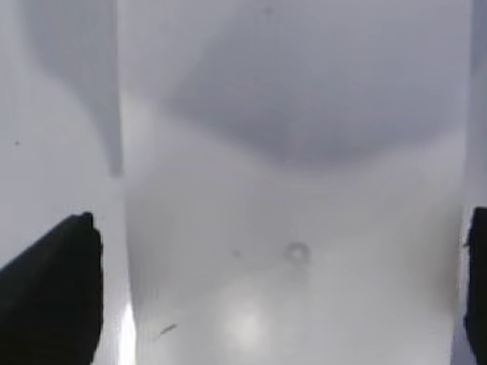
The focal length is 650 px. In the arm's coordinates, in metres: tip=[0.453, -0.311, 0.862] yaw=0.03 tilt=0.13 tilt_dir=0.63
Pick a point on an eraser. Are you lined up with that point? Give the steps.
Eraser: at (293, 165)
Spot straight below the gripper: (283, 251)
Gap right in the image ~ 0.002 m
Gap up in the image ~ 0.017 m
Image right, in the arm's axes = (cos(yaw), sin(yaw)) = (cos(0.03), sin(0.03)) = (1.000, 0.030)
Image up, in the arm's axes = (-sin(yaw), cos(yaw)) = (-0.030, 1.000)
Move = gap right * image right + gap up * image up = 0.002 * (1.000, 0.030) + 0.017 * (-0.030, 1.000) = (0.001, 0.017) m
Goal = tip + move = (0.453, -0.311) + (0.001, 0.017) = (0.454, -0.294) m
Length of the move = sqrt(0.001**2 + 0.017**2) = 0.017 m
Lined up (within 0.02 m)? 0.017 < 0.02, so yes
